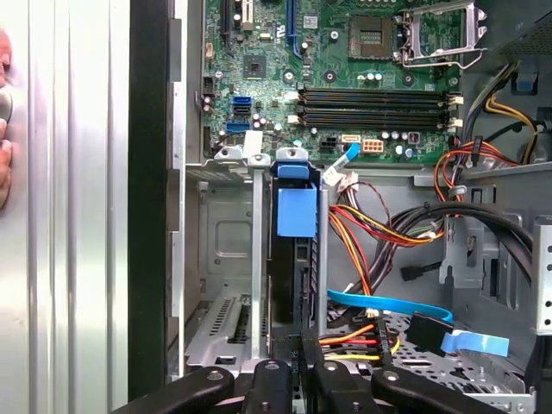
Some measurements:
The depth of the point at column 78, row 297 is 35.2 centimetres.
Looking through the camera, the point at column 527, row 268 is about 22.3 centimetres away.
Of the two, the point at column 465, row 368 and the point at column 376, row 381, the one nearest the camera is the point at column 376, row 381.
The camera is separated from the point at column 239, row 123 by 32.6 centimetres.
